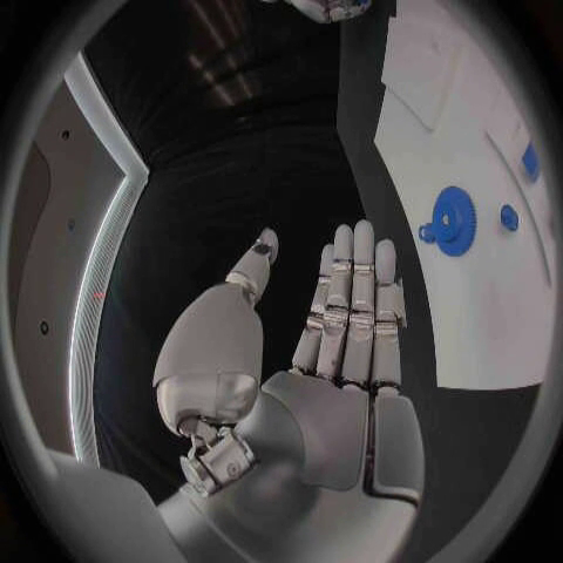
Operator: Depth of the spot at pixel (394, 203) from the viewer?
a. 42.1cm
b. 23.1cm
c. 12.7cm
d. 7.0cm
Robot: b
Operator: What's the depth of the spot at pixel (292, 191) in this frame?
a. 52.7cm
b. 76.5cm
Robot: b
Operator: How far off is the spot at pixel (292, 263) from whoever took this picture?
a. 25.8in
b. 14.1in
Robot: a
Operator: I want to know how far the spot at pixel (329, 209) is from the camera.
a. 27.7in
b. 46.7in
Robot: a
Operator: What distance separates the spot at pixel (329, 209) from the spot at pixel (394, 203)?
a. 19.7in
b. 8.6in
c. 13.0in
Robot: a
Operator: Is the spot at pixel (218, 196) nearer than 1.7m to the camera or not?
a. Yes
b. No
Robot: a
